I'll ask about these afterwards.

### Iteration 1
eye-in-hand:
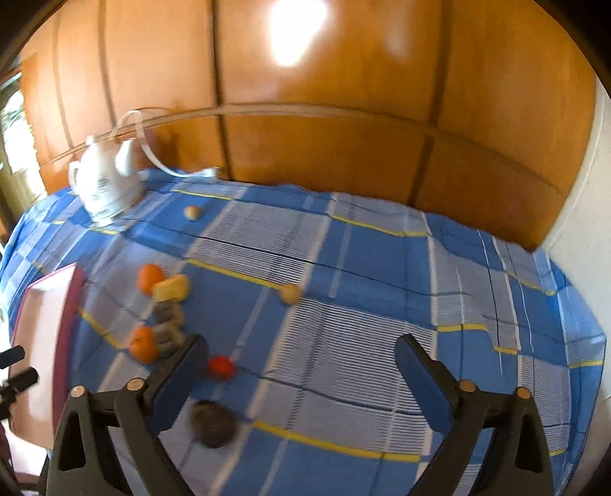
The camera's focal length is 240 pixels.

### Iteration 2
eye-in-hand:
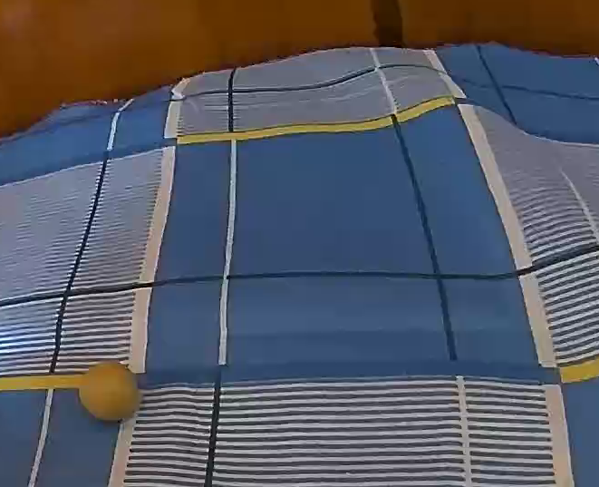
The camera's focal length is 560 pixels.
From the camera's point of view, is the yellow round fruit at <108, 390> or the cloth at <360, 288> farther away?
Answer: Of the cloth at <360, 288> and the yellow round fruit at <108, 390>, the one with the larger depth is the cloth.
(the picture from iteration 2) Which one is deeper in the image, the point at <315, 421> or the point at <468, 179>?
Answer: Looking at the point at <468, 179> and the point at <315, 421>, the one further back is the point at <468, 179>.
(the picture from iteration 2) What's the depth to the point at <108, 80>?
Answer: In camera coordinates, the point at <108, 80> has a depth of 389 mm.
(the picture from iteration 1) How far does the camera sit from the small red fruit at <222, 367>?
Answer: The small red fruit at <222, 367> lies at roughly 194 mm from the camera.
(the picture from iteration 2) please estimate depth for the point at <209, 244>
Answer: In camera coordinates, the point at <209, 244> has a depth of 264 mm.
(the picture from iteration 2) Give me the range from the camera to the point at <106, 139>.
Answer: Relative to the camera, the point at <106, 139> sits at a depth of 338 mm.
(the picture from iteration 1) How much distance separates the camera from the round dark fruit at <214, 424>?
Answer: In camera coordinates, the round dark fruit at <214, 424> has a depth of 155 mm.
